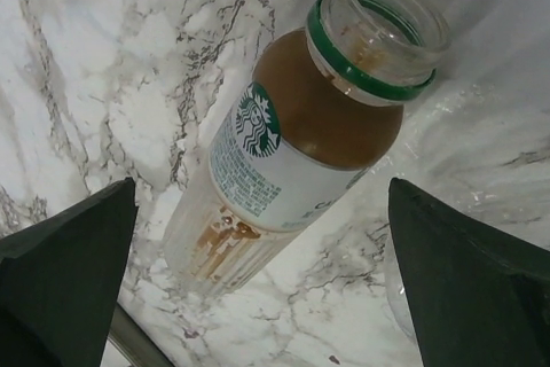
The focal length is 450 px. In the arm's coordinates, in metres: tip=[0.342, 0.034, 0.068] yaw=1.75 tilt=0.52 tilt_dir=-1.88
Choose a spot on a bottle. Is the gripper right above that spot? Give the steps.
Bottle: at (316, 117)
Where the gripper would land: (263, 188)
Error right in the image ≈ 0.017 m
Error up in the image ≈ 0.031 m
Image right, in the arm's axes = (cos(yaw), sin(yaw)) = (cos(1.75), sin(1.75)) = (-0.178, 0.984)
Image up, in the arm's axes = (-sin(yaw), cos(yaw)) = (-0.984, -0.178)
Move = error right × image right + error up × image up = 0.017 × (-0.178, 0.984) + 0.031 × (-0.984, -0.178) = (-0.034, 0.011) m
Target = tip + move = (0.342, 0.034) + (-0.034, 0.011) = (0.308, 0.045) m
Distance to move = √((-0.034)² + 0.011²) = 0.036 m
Lined up (within 0.02 m)? 0.036 ≥ 0.02, so no
